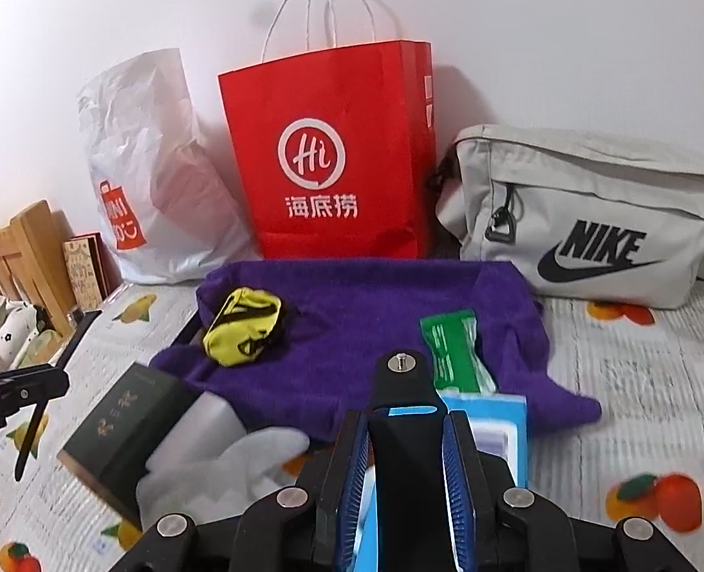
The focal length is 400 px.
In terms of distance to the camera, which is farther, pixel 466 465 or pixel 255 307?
pixel 255 307

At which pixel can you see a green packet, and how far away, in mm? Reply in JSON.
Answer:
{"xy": [452, 360], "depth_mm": 332}

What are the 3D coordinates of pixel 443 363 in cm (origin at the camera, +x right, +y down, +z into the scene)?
(7.9, 6.7, 33.5)

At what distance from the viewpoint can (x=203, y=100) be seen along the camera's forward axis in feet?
1.84

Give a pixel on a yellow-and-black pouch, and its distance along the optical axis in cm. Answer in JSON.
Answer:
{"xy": [243, 328], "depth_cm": 37.1}

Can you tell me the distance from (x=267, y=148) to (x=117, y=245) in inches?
10.86

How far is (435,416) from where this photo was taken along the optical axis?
0.11 m

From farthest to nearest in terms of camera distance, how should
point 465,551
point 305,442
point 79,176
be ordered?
point 79,176 > point 305,442 > point 465,551

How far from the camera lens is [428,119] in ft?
1.44

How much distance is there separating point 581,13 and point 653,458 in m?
0.49

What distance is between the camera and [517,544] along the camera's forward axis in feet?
0.19

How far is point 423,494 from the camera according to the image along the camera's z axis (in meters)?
0.10

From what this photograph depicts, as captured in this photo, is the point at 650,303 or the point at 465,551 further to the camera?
the point at 650,303

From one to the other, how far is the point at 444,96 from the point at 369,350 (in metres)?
0.34

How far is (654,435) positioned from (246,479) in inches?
12.72

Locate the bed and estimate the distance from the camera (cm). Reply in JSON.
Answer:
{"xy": [687, 399], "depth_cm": 25.1}

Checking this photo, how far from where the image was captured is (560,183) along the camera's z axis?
351 mm

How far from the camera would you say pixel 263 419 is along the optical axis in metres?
0.30

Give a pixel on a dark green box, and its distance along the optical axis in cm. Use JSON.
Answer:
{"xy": [127, 444], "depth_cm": 24.4}

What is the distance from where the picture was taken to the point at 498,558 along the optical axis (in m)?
0.06

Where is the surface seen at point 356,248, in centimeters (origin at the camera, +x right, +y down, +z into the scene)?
(0.5, -4.5, 48.0)
